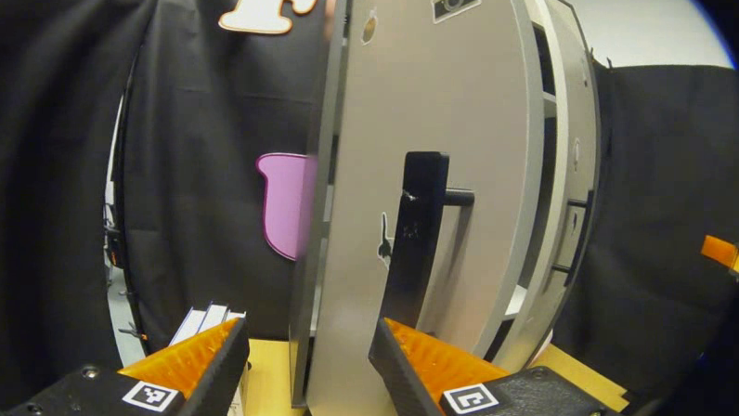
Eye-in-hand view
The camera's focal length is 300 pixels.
What's the distance from my viewpoint to point column 127, row 255, in m?
Approx. 0.497 m
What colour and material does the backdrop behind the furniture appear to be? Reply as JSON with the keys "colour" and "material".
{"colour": "black", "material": "fabric"}
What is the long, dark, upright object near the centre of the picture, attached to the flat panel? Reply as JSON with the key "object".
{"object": "door handle"}
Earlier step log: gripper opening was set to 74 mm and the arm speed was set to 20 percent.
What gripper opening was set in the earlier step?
The gripper opening was set to 74 mm.
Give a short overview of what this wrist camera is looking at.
A pale grey cabinet with a dark bar handle stands in front of black fabric drapes. The orange-padded fingers of a gripper reach in from the bottom of the view, and a few decorative shapes, including a purple one, show against the dark backdrop.
